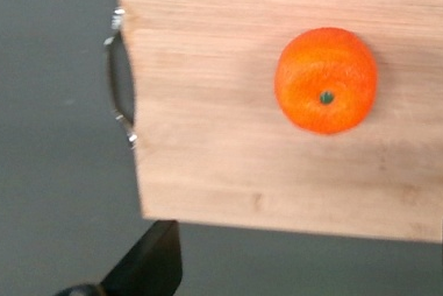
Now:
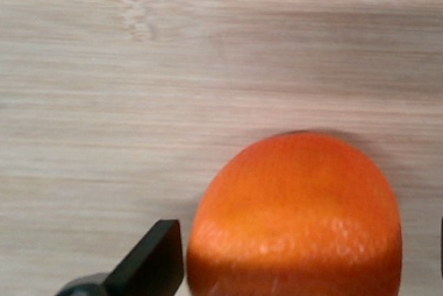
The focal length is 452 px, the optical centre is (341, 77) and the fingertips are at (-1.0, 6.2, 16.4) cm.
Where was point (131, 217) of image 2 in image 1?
[232, 79]
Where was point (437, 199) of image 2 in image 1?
[398, 72]
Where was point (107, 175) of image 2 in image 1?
[222, 53]
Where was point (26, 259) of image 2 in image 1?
[169, 104]
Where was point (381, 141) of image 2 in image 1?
[369, 37]
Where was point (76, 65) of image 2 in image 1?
out of view
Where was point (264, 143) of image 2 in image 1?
[309, 31]
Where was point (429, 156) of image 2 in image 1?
[393, 46]
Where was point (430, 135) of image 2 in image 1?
[394, 34]
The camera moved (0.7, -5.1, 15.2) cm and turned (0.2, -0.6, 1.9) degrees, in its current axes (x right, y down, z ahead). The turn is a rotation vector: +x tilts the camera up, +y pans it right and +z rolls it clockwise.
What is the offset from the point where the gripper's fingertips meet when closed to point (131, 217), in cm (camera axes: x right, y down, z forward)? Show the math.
Same point in image 1: (232, 79)
Lens distortion: small
With the camera's turn undone = (232, 79) rotated by (-0.2, 0.6, -1.9) degrees = (237, 84)
Disparity in y = 84 - 217 = -133 px
Pixels from centre = 84 - 77 = 7 px
Depth = (focal length × move down - pixels from centre × move ahead) / disparity = (452 × (-5.1) - 7 × 15.2) / (-133) = (-2305.2 - 106.4) / (-133) = -2411.6 / (-133) = 18.1 cm
Right of the camera = (x - centre x) × depth / focal length = (131 - 341) × 18.1 / 452 = -8.4 cm
Down from the camera = (y - centre y) × depth / focal length = (217 - 77) × 18.1 / 452 = 5.6 cm
Offset = (right, down, depth) - fingertips = (-8.4, 5.6, 18.1) - (-1.0, 6.2, 16.4) = (-7.4, -0.6, 1.7) cm
If I closed now, would that point be between the fingertips? no
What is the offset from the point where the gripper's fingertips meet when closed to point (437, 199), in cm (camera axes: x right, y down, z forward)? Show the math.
Same point in image 1: (398, 72)
Lens distortion: small
With the camera's turn undone = (398, 72) rotated by (-0.2, 0.6, -1.9) degrees = (403, 72)
Disparity in y = 72 - 199 = -127 px
Pixels from centre = 72 - 77 = -5 px
Depth = (focal length × move down - pixels from centre × move ahead) / disparity = (452 × (-5.1) - (-5) × 15.2) / (-127) = (-2305.2 - (-76)) / (-127) = -2229.2 / (-127) = 17.6 cm
Right of the camera = (x - centre x) × depth / focal length = (437 - 341) × 17.6 / 452 = 3.7 cm
Down from the camera = (y - centre y) × depth / focal length = (199 - 77) × 17.6 / 452 = 4.8 cm
Offset = (right, down, depth) - fingertips = (3.7, 4.8, 17.6) - (-1.0, 6.2, 16.4) = (4.7, -1.4, 1.2) cm
If I closed now, would that point be between the fingertips? maybe
